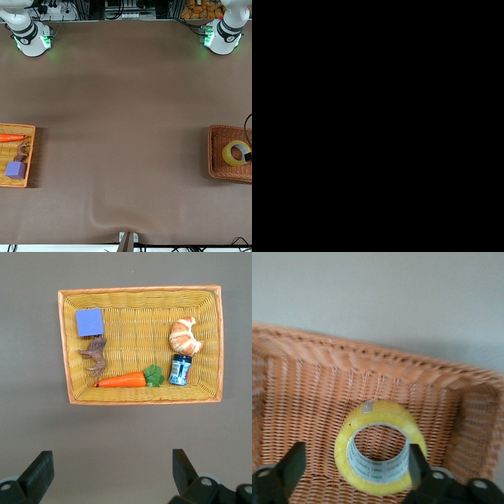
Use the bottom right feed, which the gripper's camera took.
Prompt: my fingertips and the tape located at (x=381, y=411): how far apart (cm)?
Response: 8.5 cm

